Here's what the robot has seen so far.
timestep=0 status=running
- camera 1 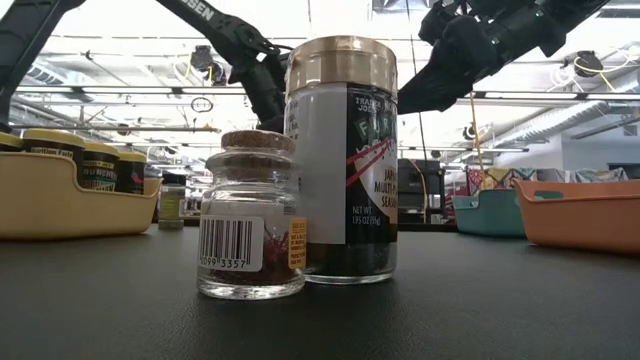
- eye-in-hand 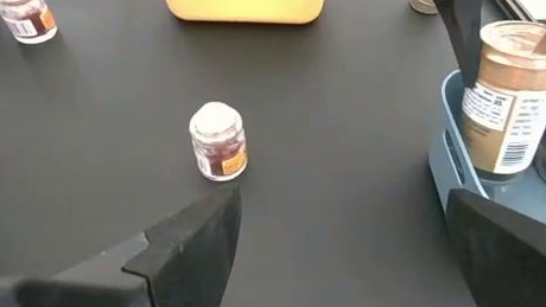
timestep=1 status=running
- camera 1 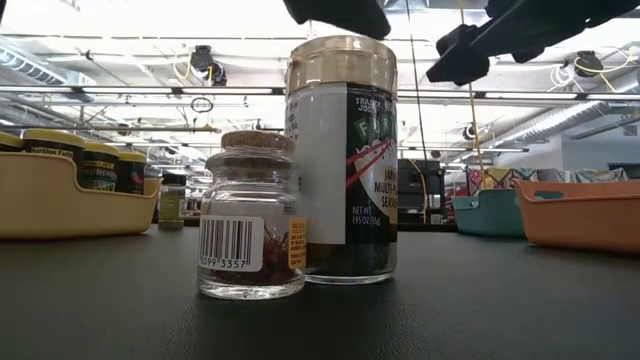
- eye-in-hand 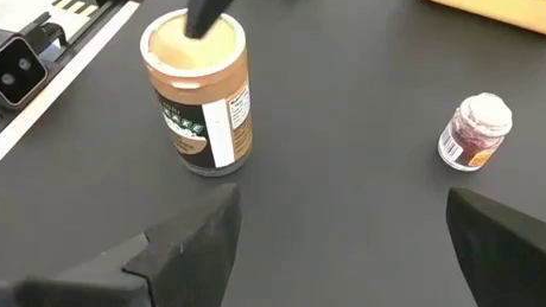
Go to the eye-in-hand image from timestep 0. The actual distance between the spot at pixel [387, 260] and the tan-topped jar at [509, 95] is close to 0.14 m.
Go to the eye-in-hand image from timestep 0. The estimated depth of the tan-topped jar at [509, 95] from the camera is 0.23 m.
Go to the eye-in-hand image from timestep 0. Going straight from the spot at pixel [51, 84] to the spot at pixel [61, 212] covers 0.15 m.
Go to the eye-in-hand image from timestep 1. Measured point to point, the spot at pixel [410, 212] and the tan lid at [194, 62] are 0.19 m apart.
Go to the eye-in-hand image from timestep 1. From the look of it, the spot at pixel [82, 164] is 0.30 m from the camera.
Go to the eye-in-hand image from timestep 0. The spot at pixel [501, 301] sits 0.08 m from the camera.
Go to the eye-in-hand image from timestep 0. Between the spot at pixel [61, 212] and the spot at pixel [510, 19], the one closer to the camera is the spot at pixel [61, 212].
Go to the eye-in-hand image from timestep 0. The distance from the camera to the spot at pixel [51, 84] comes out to 0.39 m.
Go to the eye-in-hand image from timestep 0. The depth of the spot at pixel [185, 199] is 0.31 m.
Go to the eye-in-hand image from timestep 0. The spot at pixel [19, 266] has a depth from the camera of 0.28 m.
